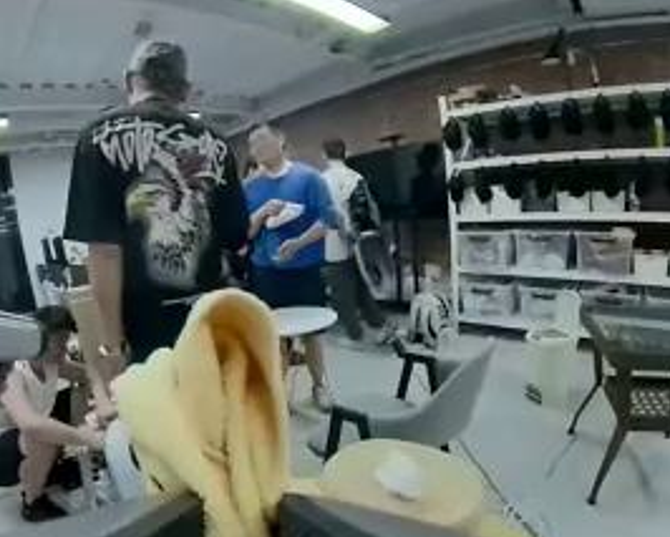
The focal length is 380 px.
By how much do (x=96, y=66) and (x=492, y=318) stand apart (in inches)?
175.70

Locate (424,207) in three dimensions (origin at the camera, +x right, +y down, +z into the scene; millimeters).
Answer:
(908, -611, 3903)

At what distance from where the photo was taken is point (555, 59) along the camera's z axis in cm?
283.4

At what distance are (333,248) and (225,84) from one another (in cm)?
305.6

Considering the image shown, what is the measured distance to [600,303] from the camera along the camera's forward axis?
2766 mm

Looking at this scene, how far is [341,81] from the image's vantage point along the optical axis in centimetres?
439.8

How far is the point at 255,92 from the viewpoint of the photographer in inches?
196.87

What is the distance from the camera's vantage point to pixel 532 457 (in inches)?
67.47

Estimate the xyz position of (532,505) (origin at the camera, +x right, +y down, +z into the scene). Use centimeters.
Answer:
(88.3, 96.3, 140.0)

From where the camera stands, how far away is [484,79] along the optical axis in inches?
139.53

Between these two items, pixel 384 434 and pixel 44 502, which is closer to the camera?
pixel 384 434

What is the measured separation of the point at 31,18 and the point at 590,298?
15.690 ft

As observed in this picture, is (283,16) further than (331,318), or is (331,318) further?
(283,16)

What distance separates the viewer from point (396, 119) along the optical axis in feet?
13.750

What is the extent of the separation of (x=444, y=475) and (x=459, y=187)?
311.1cm

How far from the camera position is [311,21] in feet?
10.659

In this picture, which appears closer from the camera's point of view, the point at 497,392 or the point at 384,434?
the point at 384,434
